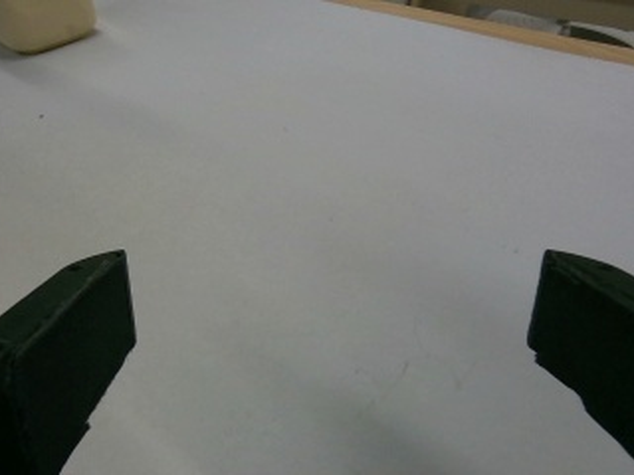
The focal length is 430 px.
am i right that the surface at (6, 82) is further from camera than the surface at (551, 268)
(Y/N)
=> Y.
In this image, is the surface at (419, 448) over 280 mm away from the camera? (Y/N)
=> N.
Seen from the camera, which is farther off, the surface at (629, 373) or the surface at (553, 436)?
=> surface at (553, 436)
Estimate the distance from the camera to the surface at (337, 141). In millimeters, please.
=> 257
How far off is the surface at (209, 97) from whoever took this picture (millimeters)?
=> 295
I'd like to know the distance between the surface at (209, 97) and the surface at (419, 448). In millimeters, please.
=> 251
